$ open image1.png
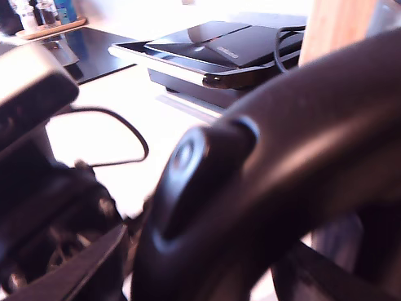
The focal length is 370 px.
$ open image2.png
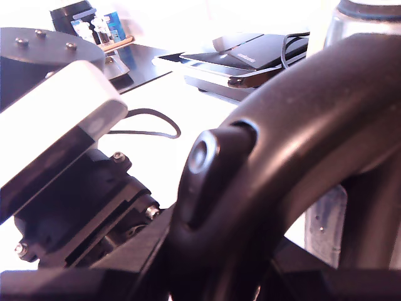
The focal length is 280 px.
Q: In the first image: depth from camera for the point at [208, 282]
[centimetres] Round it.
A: 9 centimeters
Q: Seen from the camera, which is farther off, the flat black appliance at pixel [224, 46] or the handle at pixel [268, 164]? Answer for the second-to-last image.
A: The flat black appliance
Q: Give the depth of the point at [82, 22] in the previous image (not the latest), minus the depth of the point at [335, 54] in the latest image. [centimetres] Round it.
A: 103 centimeters
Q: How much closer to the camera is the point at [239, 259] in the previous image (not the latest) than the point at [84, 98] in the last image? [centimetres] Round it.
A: 3 centimeters
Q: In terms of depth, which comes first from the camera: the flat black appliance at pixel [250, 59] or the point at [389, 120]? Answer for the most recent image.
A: The point at [389, 120]
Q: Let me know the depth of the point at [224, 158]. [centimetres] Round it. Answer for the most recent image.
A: 8 centimeters
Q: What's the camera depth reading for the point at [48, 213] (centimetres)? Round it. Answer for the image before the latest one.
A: 17 centimeters
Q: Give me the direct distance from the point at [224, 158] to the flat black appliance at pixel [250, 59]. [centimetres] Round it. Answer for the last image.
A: 49 centimeters
